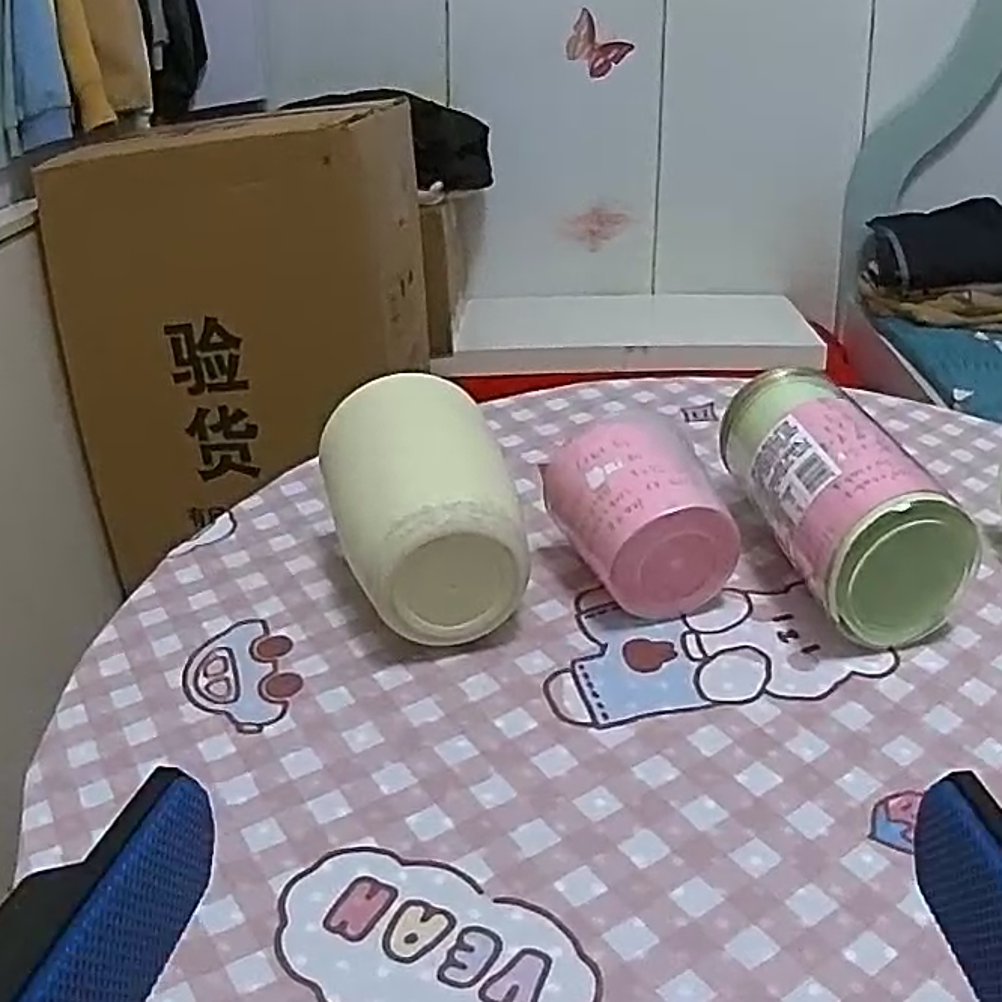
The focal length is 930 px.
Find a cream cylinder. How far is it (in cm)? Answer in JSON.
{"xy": [425, 501], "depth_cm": 33.2}
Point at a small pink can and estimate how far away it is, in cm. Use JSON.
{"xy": [634, 495], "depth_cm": 35.7}
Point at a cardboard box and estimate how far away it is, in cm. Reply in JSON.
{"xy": [232, 271], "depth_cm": 102.8}
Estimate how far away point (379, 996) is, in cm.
22.7
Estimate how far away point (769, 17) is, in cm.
150.8
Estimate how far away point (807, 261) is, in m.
1.76
